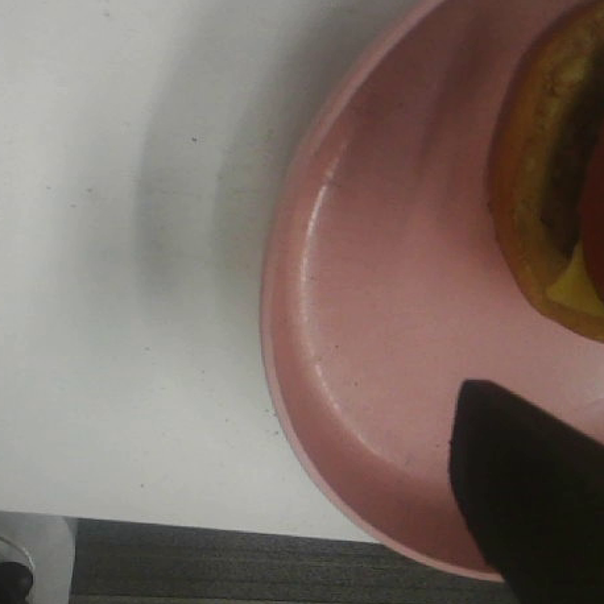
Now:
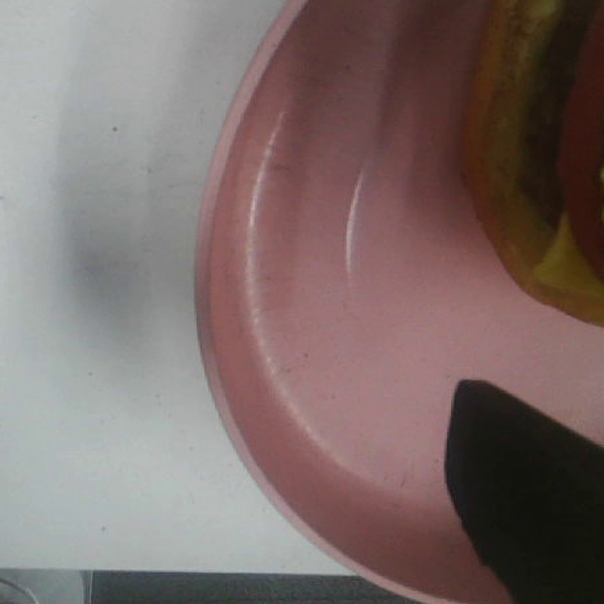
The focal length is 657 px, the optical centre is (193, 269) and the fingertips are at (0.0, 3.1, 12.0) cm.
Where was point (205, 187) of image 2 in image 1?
[272, 197]
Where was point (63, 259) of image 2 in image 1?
[135, 247]
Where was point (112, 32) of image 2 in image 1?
[202, 56]
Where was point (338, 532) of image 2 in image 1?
[355, 498]
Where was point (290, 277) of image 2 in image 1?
[334, 279]
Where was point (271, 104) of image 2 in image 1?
[337, 133]
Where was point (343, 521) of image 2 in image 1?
[359, 490]
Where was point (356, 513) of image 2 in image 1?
[370, 484]
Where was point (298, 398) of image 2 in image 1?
[328, 383]
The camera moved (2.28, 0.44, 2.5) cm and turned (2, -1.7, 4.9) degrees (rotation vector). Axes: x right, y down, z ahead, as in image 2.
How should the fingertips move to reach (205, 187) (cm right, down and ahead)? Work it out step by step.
Match in image 1: (272, 197)
Lens distortion: small
Without the rotation = (272, 197) rotated by (-2, 1.7, -4.9) degrees = (286, 213)
Disparity in x = 286 − 205 = 81 px
Pixels from centre = 286 − 193 = 93 px
Depth = (focal length × move right − pixels from centre × move ahead) / disparity = (657 × 2.28 − 93 × 2.5) / 81 = (1497.96 − 232.5) / 81 = 1265.46 / 81 = 15.6 cm
Right of the camera = (x − centre x) × depth / focal length = (205 − 193) × 15.6 / 657 = 0.3 cm
Down from the camera = (y − centre y) × depth / focal length = (187 − 269) × 15.6 / 657 = -1.9 cm
From the fingertips = (right, down, depth) − fingertips = (0.3, -1.9, 15.6) − (0.0, 3.1, 12.0) = (0.3, -5.0, 3.6) cm
Is that point where the fingertips would close? no
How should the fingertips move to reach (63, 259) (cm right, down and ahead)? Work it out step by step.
Match in image 1: (135, 247)
Lens distortion: small
Without the rotation = (135, 247) rotated by (-2, 1.7, -4.9) degrees = (154, 274)
Disparity in x = 154 − 63 = 91 px
Pixels from centre = 154 − 193 = -39 px
Depth = (focal length × move right − pixels from centre × move ahead) / disparity = (657 × 2.28 − (-39) × 2.5) / 91 = (1497.96 − (-97.5)) / 91 = 1595.46 / 91 = 17.5 cm
Right of the camera = (x − centre x) × depth / focal length = (63 − 193) × 17.5 / 657 = -3.5 cm
Down from the camera = (y − centre y) × depth / focal length = (259 − 269) × 17.5 / 657 = -0.3 cm
From the fingertips = (right, down, depth) − fingertips = (-3.5, -0.3, 17.5) − (0.0, 3.1, 12.0) = (-3.5, -3.4, 5.5) cm
Is that point where the fingertips would close? no
